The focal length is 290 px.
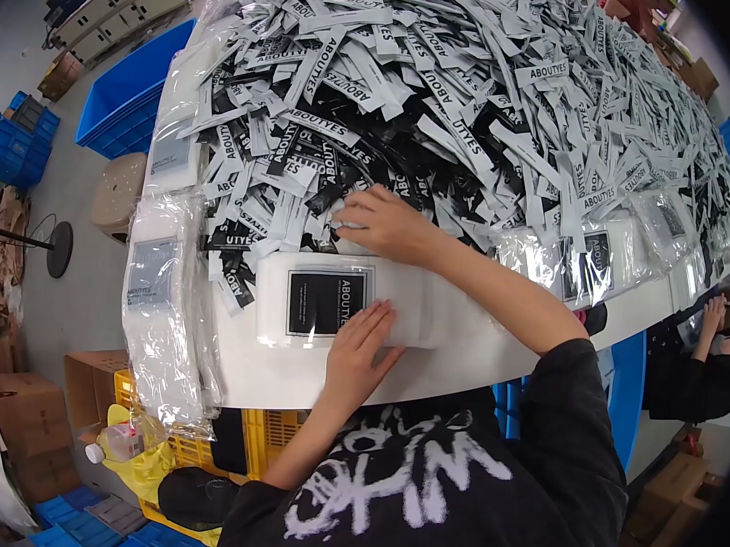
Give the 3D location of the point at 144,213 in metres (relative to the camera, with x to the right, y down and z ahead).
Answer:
(-0.322, -0.089, 0.323)

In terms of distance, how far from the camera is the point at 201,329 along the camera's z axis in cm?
35.8

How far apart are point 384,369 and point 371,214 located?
0.187m

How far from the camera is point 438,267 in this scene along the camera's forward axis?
0.311 meters

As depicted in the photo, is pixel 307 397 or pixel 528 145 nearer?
pixel 528 145

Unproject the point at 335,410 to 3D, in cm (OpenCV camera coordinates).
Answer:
(-3.3, 16.4, 31.4)

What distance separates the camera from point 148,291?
0.304 metres

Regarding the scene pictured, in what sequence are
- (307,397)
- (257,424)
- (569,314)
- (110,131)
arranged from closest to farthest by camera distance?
(569,314), (307,397), (257,424), (110,131)

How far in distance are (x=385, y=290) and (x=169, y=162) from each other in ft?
1.293

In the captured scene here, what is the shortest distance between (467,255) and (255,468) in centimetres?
51.7

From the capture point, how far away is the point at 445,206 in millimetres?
377

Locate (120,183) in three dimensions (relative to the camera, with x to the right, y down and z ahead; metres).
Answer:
(-0.860, -0.325, 0.702)

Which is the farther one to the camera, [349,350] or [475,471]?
[349,350]

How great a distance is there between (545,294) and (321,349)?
0.304 metres

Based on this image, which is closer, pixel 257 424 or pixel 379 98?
pixel 379 98

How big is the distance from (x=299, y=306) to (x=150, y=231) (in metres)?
0.244

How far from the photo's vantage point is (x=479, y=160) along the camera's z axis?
0.981 ft

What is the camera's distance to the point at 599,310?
0.380 m

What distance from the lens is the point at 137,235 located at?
1.046 feet

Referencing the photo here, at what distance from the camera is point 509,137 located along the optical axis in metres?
0.300

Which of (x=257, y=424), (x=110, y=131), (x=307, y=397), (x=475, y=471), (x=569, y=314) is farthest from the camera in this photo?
(x=110, y=131)

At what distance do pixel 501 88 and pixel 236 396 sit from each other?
598mm

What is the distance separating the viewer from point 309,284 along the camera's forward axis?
37.3 cm
